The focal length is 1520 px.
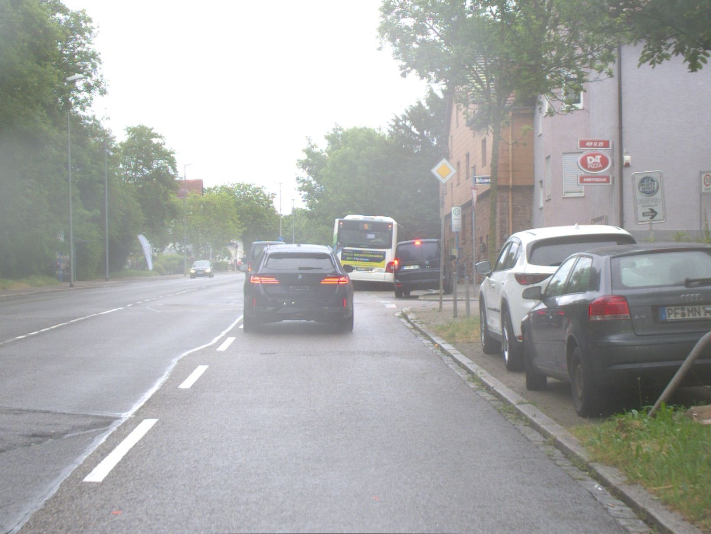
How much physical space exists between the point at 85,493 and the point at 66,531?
3.60ft

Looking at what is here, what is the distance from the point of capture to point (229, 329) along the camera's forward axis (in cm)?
2485

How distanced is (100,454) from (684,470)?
3.95 metres

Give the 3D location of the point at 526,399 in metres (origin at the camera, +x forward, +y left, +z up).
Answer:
(14.17, -1.59, -1.22)

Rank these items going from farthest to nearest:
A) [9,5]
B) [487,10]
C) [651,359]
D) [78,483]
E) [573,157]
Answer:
[9,5], [573,157], [487,10], [651,359], [78,483]

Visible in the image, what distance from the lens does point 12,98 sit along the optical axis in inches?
2333

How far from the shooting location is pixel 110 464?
33.3ft

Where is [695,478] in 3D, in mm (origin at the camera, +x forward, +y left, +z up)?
(8951, -1988, -1228)

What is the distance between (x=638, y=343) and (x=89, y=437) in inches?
175

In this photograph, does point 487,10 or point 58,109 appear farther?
point 58,109

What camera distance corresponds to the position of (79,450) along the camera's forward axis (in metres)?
10.7

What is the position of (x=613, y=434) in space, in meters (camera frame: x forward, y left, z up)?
(11.03, -1.86, -1.20)

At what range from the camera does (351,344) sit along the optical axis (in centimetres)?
2173

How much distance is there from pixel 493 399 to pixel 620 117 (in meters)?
32.2

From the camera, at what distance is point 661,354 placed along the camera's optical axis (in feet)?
40.6

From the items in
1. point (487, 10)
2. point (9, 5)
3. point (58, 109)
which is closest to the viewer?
point (487, 10)

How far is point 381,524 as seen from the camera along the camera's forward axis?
8.08 meters

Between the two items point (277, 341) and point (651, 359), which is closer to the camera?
point (651, 359)

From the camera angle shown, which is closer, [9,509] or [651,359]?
[9,509]

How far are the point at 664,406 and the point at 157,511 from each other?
4.94 m

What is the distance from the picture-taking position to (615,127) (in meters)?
46.6

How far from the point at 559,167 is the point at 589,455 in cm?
4021

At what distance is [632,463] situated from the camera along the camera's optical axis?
998 cm
